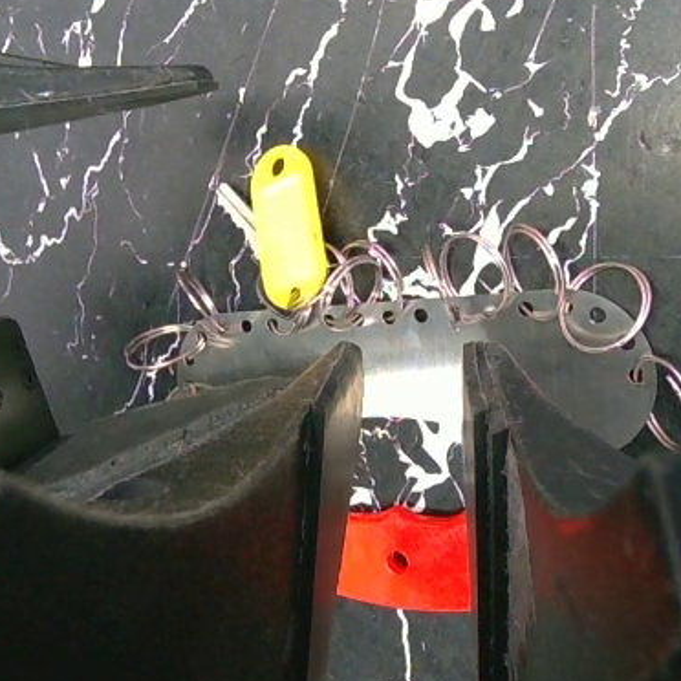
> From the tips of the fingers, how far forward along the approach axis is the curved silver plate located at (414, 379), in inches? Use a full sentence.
Moving straight along its axis, the tool tip reaches the level of the curved silver plate located at (414, 379) after 0.9 in.
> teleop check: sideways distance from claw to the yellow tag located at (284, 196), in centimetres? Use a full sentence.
The off-center distance of the yellow tag located at (284, 196) from the gripper centerline is 3.7 cm to the left.
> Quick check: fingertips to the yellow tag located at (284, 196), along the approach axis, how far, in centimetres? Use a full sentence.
Only counting the approach direction, the yellow tag located at (284, 196) is forward of the fingertip plane by 6.4 cm.
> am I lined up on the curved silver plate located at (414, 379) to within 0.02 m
No.
